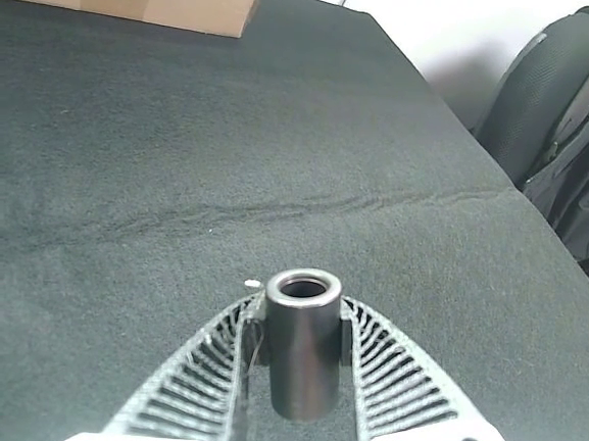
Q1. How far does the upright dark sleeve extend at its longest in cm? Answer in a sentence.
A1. The longest visible dimension of the upright dark sleeve is 4.1cm.

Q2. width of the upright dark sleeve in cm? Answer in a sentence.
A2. The upright dark sleeve has a width of 2.0cm.

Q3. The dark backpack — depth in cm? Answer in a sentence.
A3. The distance between the lens and the dark backpack is 70.9cm.

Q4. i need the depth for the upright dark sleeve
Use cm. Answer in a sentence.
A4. The camera sees the upright dark sleeve at a depth of 11.9cm.

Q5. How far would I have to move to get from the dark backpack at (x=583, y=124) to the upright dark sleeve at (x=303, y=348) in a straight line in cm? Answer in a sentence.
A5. The straight-line distance between the dark backpack and the upright dark sleeve is 74.0cm.

